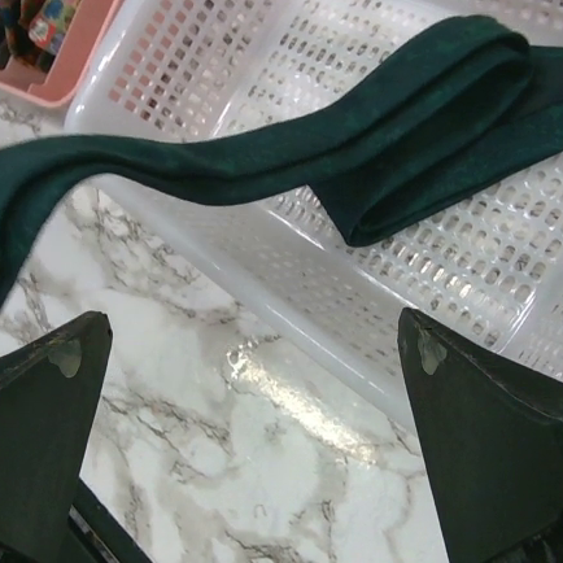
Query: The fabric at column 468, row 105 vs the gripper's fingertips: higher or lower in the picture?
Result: higher
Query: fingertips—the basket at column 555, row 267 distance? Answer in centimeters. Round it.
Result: ~22 centimeters
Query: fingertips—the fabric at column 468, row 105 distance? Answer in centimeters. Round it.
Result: ~23 centimeters
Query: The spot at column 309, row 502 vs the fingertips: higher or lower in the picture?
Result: lower
